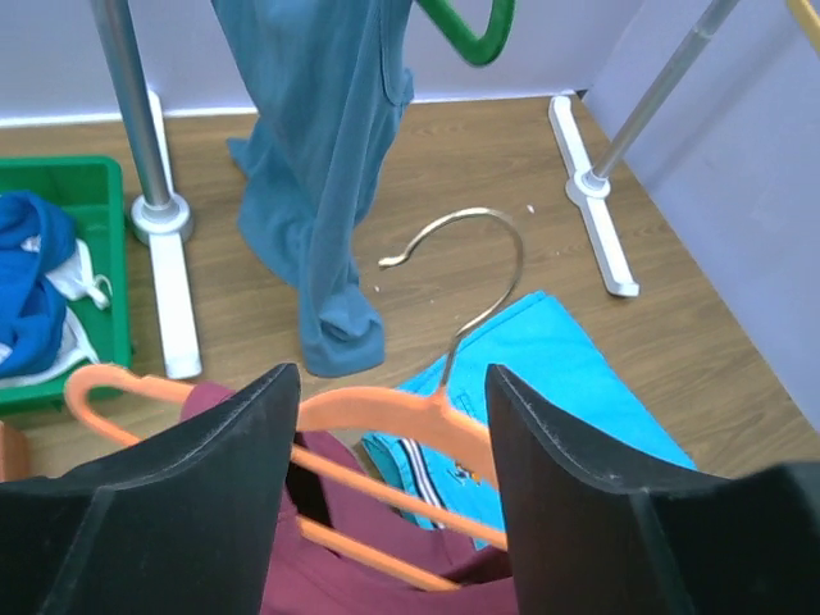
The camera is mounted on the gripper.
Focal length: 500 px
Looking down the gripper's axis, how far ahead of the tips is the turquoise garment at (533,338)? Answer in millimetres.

250 mm

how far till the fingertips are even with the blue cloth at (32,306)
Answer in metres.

0.198 m

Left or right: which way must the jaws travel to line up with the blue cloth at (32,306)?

left

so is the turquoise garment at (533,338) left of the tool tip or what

no

